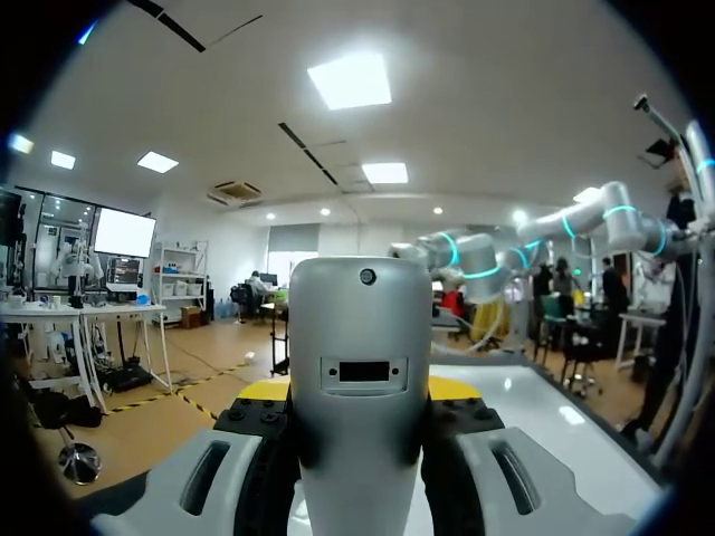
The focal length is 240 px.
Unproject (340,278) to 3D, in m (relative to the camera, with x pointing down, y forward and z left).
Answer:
(0.001, 0.072, 0.007)

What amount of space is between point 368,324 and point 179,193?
5163 mm

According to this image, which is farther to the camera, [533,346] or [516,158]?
[516,158]

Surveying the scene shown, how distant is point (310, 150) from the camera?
2618 mm

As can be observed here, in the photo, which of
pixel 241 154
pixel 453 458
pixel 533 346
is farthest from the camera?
pixel 241 154

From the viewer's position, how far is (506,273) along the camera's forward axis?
55.8 cm

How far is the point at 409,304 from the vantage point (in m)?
0.074

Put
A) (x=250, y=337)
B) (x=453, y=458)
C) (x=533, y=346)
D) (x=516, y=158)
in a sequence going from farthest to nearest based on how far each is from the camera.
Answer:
(x=250, y=337)
(x=516, y=158)
(x=533, y=346)
(x=453, y=458)

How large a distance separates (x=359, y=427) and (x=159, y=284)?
4.632 meters

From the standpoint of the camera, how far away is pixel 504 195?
135.11 inches

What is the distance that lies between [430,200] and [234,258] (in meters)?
4.420

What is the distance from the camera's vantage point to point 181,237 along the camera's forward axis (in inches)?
144.08

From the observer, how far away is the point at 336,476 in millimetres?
66

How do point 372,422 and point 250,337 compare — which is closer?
point 372,422

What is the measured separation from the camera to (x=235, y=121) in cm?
183.7

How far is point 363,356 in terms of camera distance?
0.229ft

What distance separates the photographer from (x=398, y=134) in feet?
7.449

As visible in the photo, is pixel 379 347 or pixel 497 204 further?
pixel 497 204

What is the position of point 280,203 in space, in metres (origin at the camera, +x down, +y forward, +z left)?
(-1.443, 4.350, 1.627)

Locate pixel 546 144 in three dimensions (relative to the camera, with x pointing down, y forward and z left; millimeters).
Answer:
(-1530, 1789, -2129)

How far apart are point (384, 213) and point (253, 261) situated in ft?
11.087

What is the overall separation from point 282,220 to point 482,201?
4336 millimetres

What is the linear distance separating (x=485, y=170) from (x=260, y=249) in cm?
528.6
